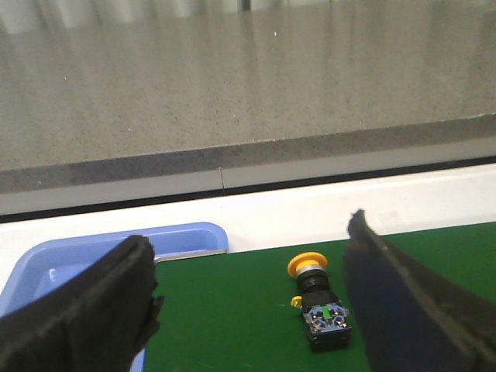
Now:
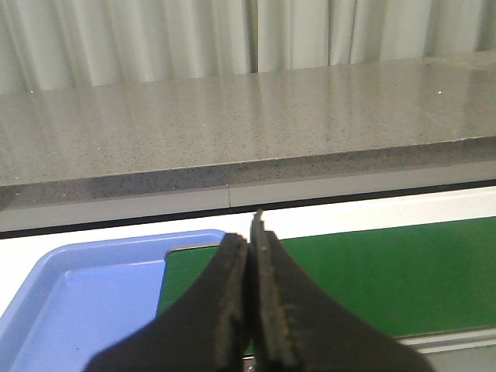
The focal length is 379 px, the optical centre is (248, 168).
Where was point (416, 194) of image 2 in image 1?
[423, 172]
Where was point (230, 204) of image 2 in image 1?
[223, 186]
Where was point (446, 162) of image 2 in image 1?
[459, 140]
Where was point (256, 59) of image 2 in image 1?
out of view
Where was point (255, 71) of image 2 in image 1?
[248, 8]
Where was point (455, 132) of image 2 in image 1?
[472, 106]
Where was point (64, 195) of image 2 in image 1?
[40, 182]
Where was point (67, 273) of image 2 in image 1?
[50, 271]
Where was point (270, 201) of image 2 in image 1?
[265, 182]
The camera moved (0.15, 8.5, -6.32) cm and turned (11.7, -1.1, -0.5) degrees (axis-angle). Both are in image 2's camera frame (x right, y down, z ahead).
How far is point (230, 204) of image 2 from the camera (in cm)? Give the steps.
Match in image 1: (223, 186)
Lens distortion: small
Without the rotation = (223, 186) rotated by (-11.7, 1.1, 0.5) degrees = (229, 265)
Disparity in y = 265 - 204 = 61 px
Pixels from centre = 265 - 168 = 97 px
Depth = (focal length × move down - pixels from centre × move ahead) / disparity = (379 × 8.5 - 97 × (-6.32)) / 61 = (3221.5 - (-613.04)) / 61 = 3834.54 / 61 = 62.9 cm
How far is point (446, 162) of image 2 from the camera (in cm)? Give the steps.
Match in image 1: (459, 140)
Lens distortion: small
Without the rotation = (459, 140) rotated by (-11.7, 1.1, 0.5) degrees = (470, 220)
Disparity in y = 220 - 162 = 58 px
Pixels from centre = 220 - 168 = 52 px
Depth = (focal length × move down - pixels from centre × move ahead) / disparity = (379 × 8.5 - 52 × (-6.32)) / 58 = (3221.5 - (-328.64)) / 58 = 3550.14 / 58 = 61.2 cm
